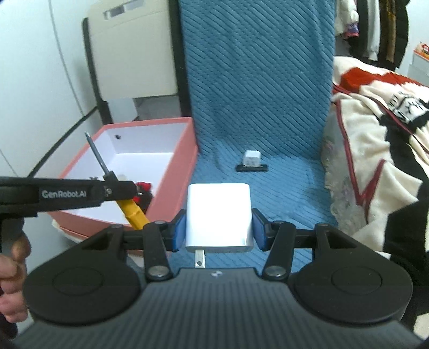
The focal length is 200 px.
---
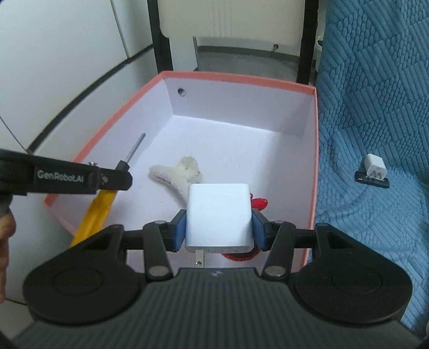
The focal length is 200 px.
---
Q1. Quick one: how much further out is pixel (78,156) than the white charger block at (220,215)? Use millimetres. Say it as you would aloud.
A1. One hundred twenty-two millimetres

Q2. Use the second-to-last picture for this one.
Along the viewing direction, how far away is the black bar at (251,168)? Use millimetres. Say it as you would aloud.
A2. Five hundred eleven millimetres

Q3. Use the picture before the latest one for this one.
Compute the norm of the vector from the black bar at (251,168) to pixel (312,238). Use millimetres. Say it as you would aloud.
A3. Four hundred thirty-two millimetres

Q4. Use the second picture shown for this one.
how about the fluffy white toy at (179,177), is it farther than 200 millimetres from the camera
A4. Yes

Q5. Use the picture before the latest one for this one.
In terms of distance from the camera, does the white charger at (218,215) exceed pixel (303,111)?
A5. No

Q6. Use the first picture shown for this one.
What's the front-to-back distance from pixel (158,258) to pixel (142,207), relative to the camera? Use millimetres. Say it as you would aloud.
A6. Three hundred twenty-two millimetres

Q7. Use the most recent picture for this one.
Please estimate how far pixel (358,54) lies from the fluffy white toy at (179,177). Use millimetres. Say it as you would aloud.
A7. Three hundred fifty-four millimetres

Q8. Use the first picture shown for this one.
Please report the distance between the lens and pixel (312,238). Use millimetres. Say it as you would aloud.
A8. Eighty-two millimetres

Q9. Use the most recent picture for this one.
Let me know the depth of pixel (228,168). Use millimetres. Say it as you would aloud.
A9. Three hundred fifty-two millimetres

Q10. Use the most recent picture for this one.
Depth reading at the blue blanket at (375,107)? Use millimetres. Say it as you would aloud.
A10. Two hundred fifty-six millimetres

